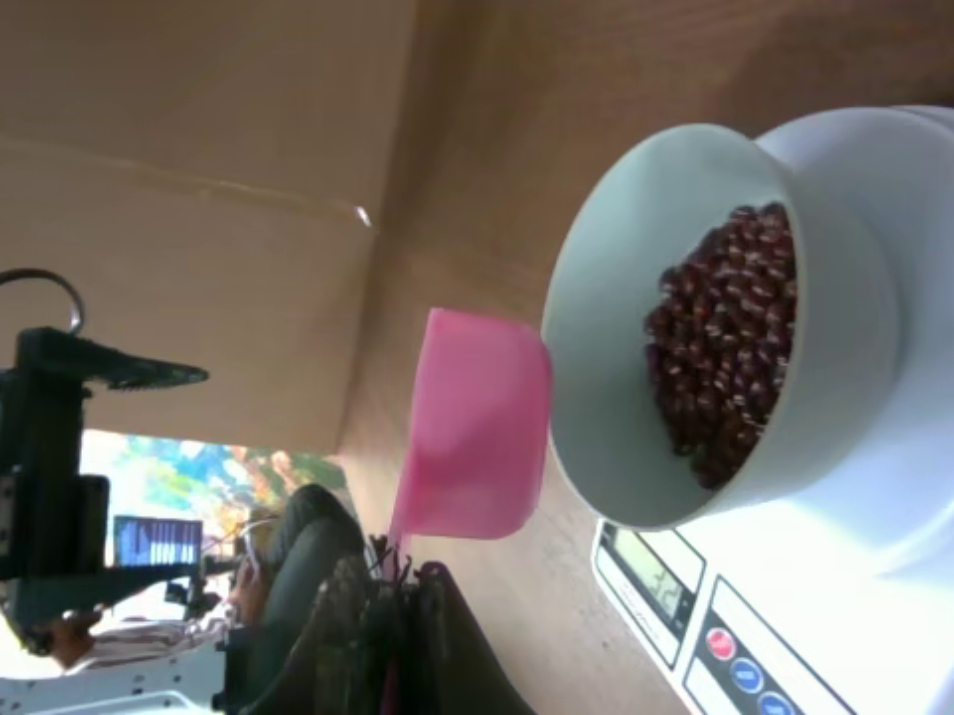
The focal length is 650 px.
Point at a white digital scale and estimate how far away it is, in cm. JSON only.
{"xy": [833, 598], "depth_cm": 19.0}
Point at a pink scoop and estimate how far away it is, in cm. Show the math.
Pixel: (472, 479)
Edges: (460, 536), (497, 321)
Size in the image = sqrt((497 - 460)**2 + (536 - 321)**2) = 218 px
True size ~ 3.9 cm
Distance = focal length * true size / size in the image = 650 * 3.9 / 218 = 11.6 cm
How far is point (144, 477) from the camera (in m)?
2.608
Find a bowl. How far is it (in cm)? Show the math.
Pixel: (696, 171)
Edges: (589, 504), (817, 188)
Size in the image = sqrt((817 - 589)**2 + (504 - 188)**2) = 390 px
True size ~ 11.2 cm
Distance = focal length * true size / size in the image = 650 * 11.2 / 390 = 18.7 cm
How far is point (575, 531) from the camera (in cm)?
37.0
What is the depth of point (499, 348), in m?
0.117
